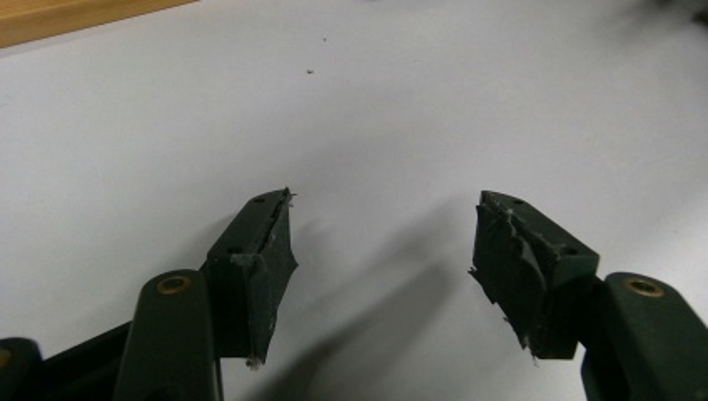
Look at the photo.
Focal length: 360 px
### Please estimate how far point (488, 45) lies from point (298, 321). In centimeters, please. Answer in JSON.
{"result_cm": 15}

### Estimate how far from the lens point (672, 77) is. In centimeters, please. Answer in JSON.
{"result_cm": 18}

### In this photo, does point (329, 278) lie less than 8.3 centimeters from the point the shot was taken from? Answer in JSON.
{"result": false}

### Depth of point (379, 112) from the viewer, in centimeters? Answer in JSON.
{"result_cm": 14}

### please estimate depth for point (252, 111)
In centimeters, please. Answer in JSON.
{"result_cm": 13}

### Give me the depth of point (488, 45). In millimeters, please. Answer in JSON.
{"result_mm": 167}

